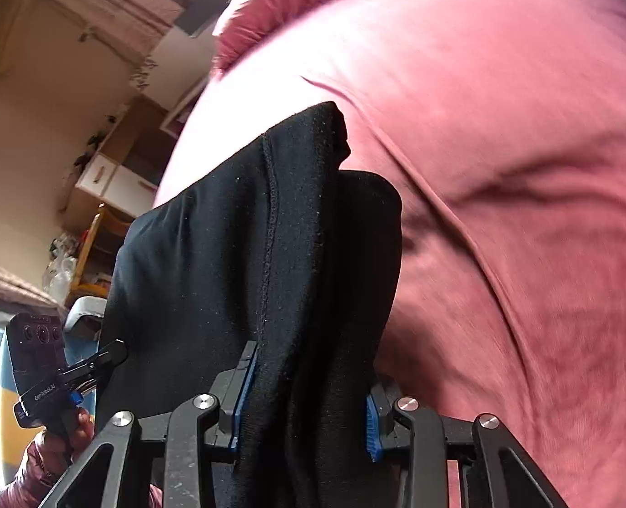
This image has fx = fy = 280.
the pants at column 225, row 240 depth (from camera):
14.3 centimetres
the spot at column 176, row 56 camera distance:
127.8 centimetres
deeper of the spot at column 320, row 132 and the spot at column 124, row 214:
The spot at column 124, row 214
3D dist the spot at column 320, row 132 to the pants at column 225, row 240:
7.6 centimetres
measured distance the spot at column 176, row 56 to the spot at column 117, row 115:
71.8 centimetres
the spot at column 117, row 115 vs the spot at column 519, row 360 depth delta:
145.3 centimetres
